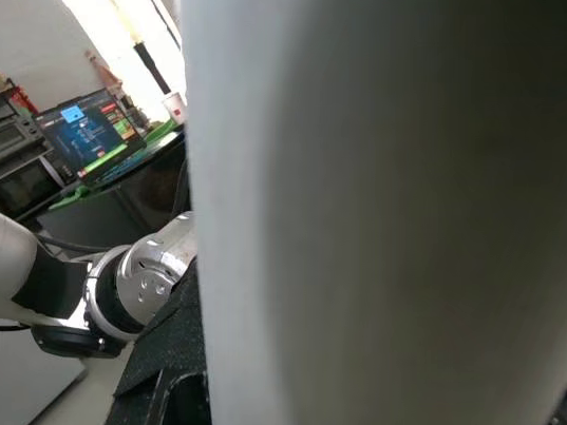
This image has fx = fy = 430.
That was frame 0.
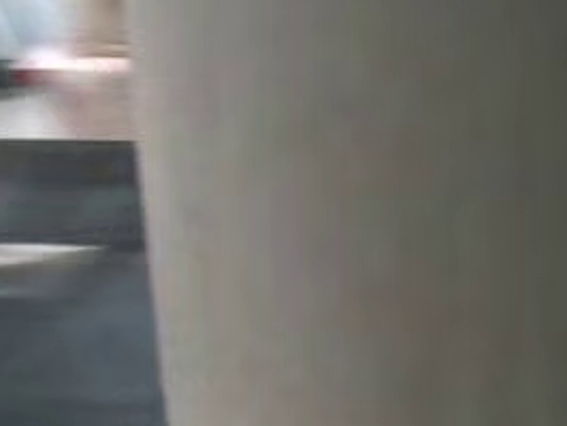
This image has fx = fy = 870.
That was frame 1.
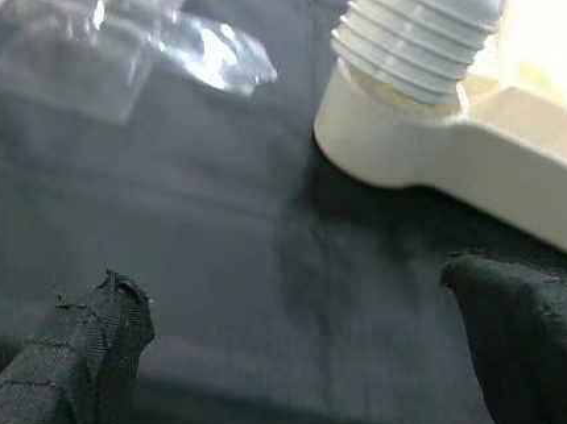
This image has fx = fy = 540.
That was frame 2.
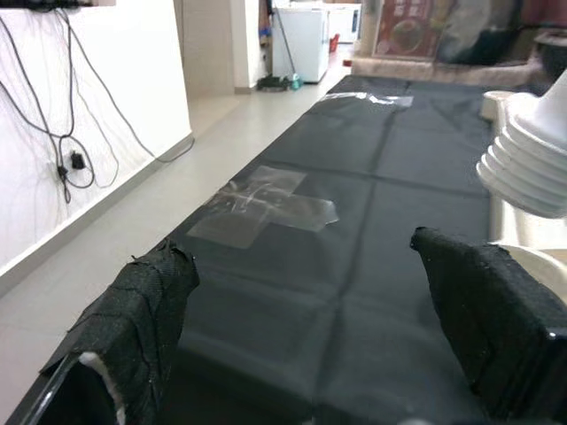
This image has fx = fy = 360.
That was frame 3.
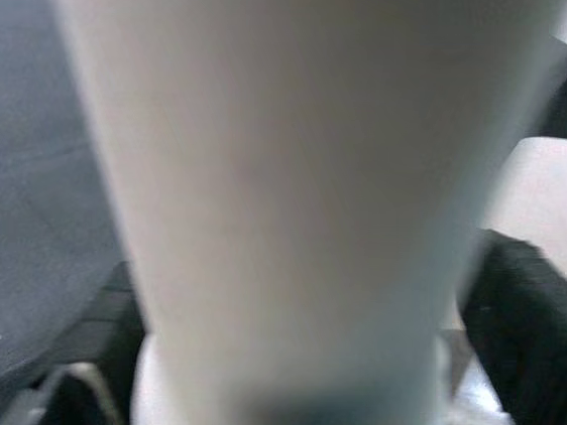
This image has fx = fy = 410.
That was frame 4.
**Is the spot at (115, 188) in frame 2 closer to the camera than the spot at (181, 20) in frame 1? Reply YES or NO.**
NO

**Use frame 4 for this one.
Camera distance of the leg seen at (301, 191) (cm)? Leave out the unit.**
4.6

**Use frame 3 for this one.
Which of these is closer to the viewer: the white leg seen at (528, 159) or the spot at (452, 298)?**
spot at (452, 298)

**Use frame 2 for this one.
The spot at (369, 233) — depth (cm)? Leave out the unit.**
20.7

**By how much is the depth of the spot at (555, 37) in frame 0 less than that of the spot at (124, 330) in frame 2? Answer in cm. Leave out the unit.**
4.5

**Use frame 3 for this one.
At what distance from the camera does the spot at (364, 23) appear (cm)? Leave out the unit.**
110.6

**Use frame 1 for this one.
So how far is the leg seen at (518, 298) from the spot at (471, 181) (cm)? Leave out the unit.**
0.6

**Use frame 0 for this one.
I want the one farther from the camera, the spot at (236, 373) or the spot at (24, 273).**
spot at (24, 273)

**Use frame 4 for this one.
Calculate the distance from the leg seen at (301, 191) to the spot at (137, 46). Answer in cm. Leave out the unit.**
2.4

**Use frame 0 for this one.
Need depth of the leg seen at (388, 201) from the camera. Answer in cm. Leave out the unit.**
4.7

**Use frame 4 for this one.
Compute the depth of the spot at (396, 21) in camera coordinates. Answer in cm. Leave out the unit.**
3.7

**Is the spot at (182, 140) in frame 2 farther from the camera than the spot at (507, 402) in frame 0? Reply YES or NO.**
YES

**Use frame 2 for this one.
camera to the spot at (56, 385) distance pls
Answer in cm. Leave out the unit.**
6.4

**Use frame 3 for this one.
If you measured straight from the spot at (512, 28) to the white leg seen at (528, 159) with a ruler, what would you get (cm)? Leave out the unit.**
110.8

